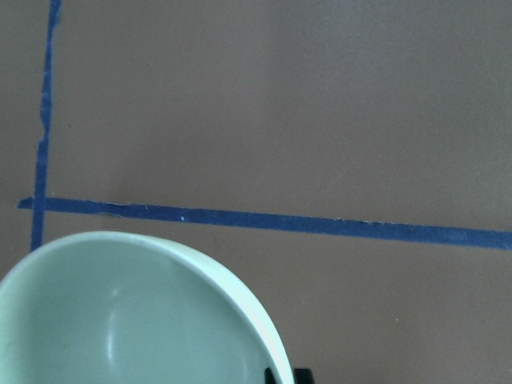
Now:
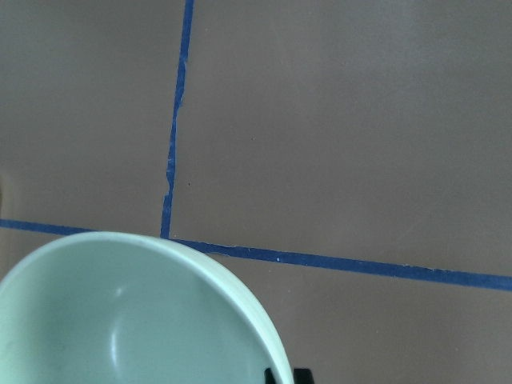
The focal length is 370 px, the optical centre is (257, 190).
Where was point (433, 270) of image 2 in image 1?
[369, 224]
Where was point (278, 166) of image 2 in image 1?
[182, 99]
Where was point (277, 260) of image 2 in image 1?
[181, 219]
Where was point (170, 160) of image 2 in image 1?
[44, 95]
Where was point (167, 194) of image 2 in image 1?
[42, 139]
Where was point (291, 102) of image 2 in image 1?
[198, 15]
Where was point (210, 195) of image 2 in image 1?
[97, 139]
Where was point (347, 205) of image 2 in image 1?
[267, 146]
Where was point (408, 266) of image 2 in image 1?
[340, 219]
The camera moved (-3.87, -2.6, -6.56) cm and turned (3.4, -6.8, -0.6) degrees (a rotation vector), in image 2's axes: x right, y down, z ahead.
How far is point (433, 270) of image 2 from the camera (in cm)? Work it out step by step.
Same point in image 1: (369, 224)
Lens distortion: small
With the camera's turn undone = (369, 224) rotated by (-3.4, 6.8, 0.6) degrees = (420, 250)
Parallax in y = 250 − 270 = -20 px
Pixels from centre = 250 − 190 = 60 px
Depth = (focal length × move down − pixels from centre × move ahead) / parallax = (370 × (-2.6) − 60 × (-6.56)) / (-20) = (-962 − (-393.6)) / (-20) = -568.4 / (-20) = 28.4 cm
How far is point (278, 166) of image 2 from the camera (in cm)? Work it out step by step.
Same point in image 1: (182, 99)
Lens distortion: small
With the camera's turn undone = (182, 99) rotated by (-3.4, 6.8, 0.6) degrees = (228, 123)
Parallax in x = 228 − 278 = -50 px
Pixels from centre = 228 − 257 = -29 px
Depth = (focal length × move right − pixels from centre × move ahead) / parallax = (370 × (-3.87) − (-29) × (-6.56)) / (-50) = (-1431.9 − 190.24) / (-50) = -1622.14 / (-50) = 32.4 cm
